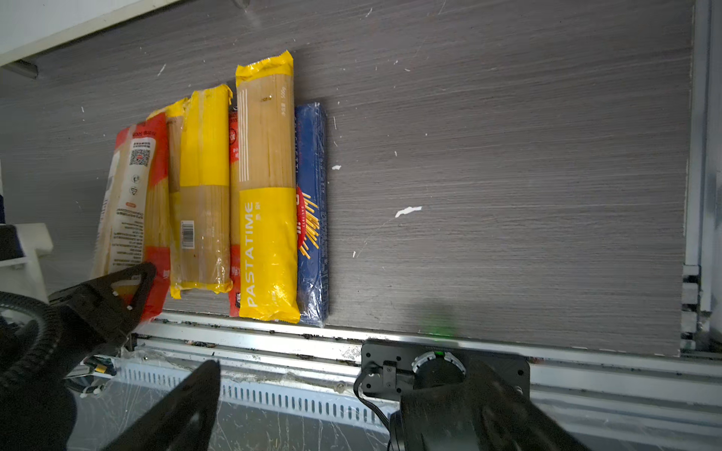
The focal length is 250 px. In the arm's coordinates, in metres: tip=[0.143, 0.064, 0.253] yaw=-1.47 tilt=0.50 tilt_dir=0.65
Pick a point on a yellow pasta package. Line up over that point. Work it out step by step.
Yellow pasta package: at (264, 221)
Going straight down, the gripper lands at: (403, 260)
Offset right in the image ≈ -0.164 m
Offset up in the image ≈ 0.047 m
Image right, in the arm's axes = (cos(yaw), sin(yaw)) = (cos(-1.47), sin(-1.47)) = (0.101, -0.995)
Image up, in the arm's axes = (-sin(yaw), cos(yaw)) = (0.995, 0.101)
Move = offset right × image right + offset up × image up = -0.164 × (0.101, -0.995) + 0.047 × (0.995, 0.101) = (0.030, 0.168) m
New position = tip + move = (0.143, 0.064) + (0.030, 0.168) = (0.173, 0.232) m
Distance to move = √(0.030² + 0.168²) = 0.171 m
Already lined up (within 0.02 m)? 0.171 ≥ 0.02, so no
